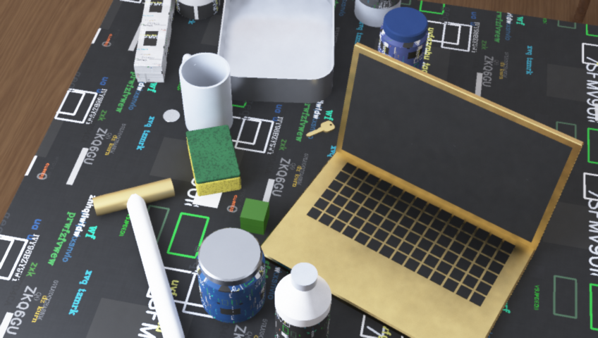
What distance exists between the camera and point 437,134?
1.143 metres

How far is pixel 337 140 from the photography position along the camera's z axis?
1294 mm

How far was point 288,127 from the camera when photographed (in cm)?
130.8

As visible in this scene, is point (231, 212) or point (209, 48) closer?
point (231, 212)

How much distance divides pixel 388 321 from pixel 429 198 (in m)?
0.207

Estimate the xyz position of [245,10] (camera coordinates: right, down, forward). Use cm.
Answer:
(-9.0, -26.8, 146.6)

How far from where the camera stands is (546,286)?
114.3 centimetres

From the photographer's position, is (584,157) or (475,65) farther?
(475,65)

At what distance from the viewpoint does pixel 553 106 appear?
1.345 meters

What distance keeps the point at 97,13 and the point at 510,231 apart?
5.288 feet

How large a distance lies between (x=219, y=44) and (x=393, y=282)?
1.549 ft

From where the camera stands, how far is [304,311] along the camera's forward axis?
0.980 metres

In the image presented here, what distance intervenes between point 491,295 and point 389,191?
0.205 meters

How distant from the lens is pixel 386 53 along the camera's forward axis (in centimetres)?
125.6

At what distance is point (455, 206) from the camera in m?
1.199

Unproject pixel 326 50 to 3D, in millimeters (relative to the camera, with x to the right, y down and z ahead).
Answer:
(45, -193, 1410)

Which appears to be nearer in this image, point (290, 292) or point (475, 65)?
point (290, 292)
